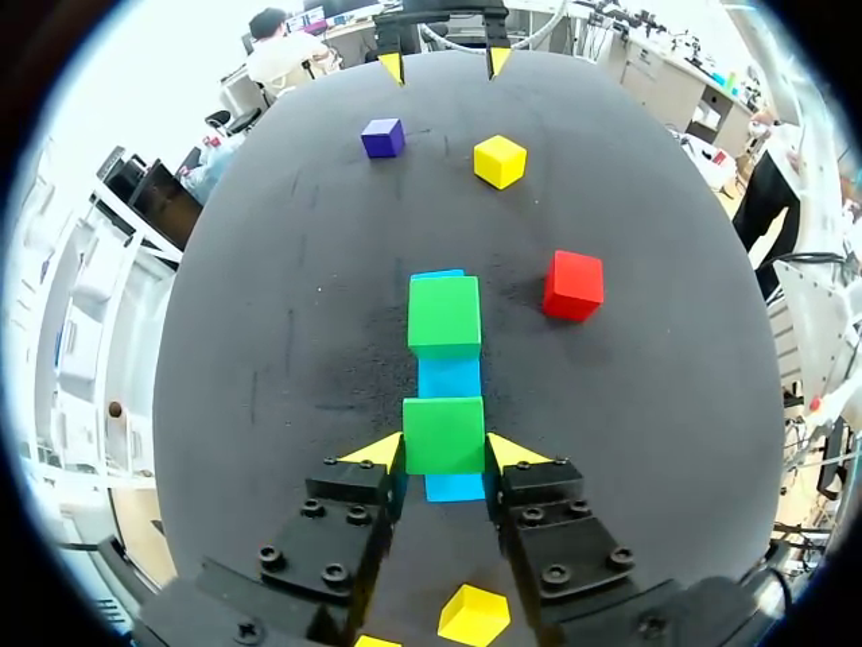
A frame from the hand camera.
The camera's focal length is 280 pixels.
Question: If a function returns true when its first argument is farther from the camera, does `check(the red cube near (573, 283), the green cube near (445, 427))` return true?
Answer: Yes

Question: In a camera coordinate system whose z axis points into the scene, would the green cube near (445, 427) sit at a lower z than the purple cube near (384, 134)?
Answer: Yes

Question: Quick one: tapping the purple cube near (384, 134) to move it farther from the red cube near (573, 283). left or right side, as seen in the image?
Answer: Right

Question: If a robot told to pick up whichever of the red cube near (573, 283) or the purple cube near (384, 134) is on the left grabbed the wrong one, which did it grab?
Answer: The red cube

